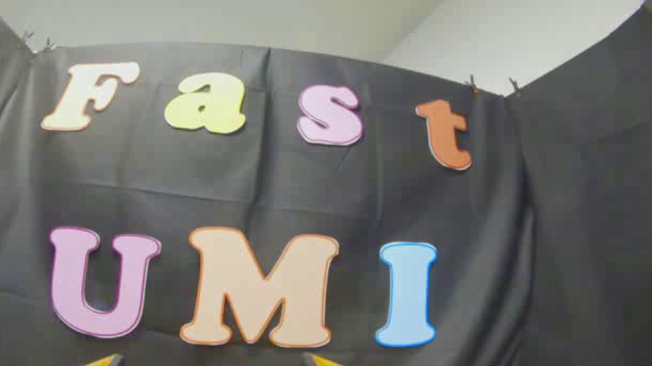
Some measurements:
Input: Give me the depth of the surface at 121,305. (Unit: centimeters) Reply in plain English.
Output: The depth of the surface at 121,305 is 65.3 cm.
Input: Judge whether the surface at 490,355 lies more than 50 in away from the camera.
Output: no
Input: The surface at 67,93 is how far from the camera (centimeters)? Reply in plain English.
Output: The surface at 67,93 appears at a camera distance of 89.8 cm.
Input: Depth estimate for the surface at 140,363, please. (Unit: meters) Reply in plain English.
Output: The camera is separated from the surface at 140,363 by 0.605 m.
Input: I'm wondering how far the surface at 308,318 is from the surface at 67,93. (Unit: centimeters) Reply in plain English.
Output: The Euclidean distance from the surface at 67,93 to the surface at 308,318 measures 109.4 cm.
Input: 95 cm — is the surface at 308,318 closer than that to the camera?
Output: yes
